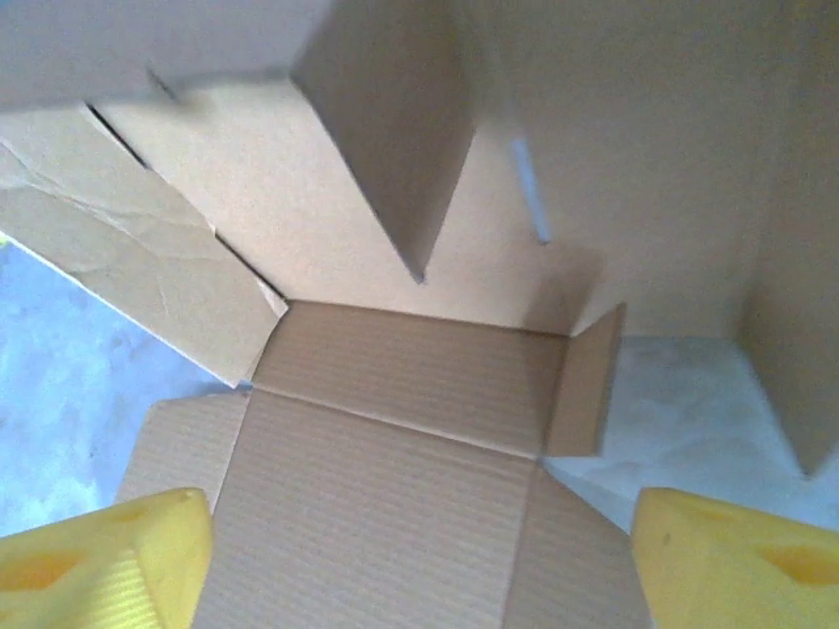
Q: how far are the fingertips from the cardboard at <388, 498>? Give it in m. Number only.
0.123
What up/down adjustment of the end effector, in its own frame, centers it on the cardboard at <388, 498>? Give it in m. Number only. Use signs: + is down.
0.084
